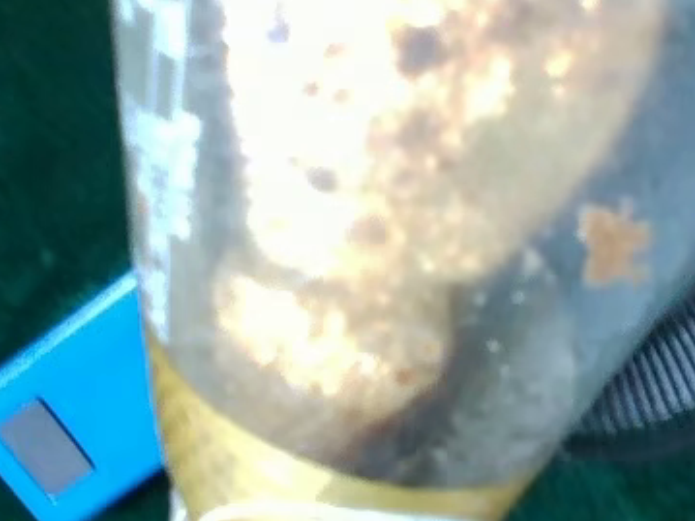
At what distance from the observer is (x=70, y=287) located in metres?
0.372

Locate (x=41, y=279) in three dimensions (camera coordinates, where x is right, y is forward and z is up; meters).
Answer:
(-0.099, 0.373, -0.006)

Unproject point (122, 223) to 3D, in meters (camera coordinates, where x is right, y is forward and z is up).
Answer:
(-0.071, 0.367, 0.012)

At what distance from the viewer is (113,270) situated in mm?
369

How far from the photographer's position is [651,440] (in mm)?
261

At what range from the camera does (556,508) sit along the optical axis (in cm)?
36.5

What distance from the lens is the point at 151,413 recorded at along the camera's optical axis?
1.136ft

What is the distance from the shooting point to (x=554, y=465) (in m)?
0.363

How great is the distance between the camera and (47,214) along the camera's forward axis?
1.210 feet

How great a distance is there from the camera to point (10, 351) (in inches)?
14.90

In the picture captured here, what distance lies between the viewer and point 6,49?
361 mm
